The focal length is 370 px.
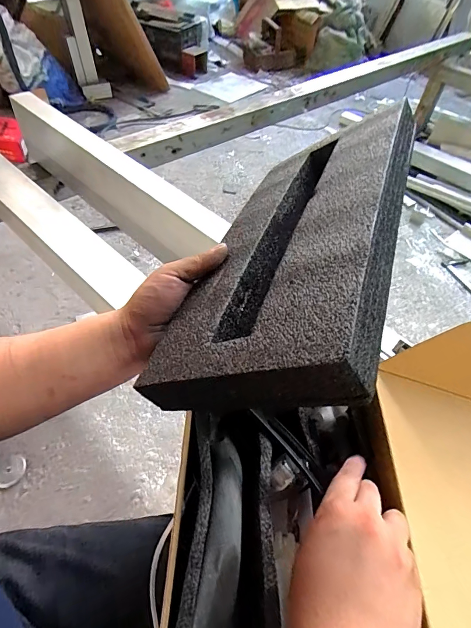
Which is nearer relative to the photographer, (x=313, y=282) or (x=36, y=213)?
(x=313, y=282)

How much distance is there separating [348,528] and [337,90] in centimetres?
181.2

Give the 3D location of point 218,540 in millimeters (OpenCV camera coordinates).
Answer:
(-15, 193, 319)

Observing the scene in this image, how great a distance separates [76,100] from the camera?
92.15 inches

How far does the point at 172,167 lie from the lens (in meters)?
2.04

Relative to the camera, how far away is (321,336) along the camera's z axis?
198 millimetres

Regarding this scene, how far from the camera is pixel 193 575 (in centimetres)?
29.8

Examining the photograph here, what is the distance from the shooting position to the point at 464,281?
62.92 inches

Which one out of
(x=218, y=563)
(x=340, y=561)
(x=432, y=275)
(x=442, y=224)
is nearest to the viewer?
(x=340, y=561)

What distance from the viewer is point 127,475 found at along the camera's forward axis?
92.5 centimetres

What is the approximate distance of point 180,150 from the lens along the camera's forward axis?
4.068ft

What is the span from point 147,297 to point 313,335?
0.604 ft

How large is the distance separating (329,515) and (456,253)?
1783 millimetres

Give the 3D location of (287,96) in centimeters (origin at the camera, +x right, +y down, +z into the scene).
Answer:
(20.5, -86.5, 148.9)

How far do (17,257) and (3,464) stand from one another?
31.02 inches

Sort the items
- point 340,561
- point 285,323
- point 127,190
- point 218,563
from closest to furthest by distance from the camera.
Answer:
point 285,323 → point 340,561 → point 218,563 → point 127,190

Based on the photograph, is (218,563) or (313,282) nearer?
(313,282)

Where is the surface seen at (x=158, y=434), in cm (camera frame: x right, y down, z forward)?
(-20.4, 32.1, 99.5)

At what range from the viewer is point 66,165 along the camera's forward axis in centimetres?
90.9

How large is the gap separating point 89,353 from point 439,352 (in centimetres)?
33.7

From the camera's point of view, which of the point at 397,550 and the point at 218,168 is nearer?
the point at 397,550

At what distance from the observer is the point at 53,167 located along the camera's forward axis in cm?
98.5

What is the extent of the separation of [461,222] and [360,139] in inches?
72.02
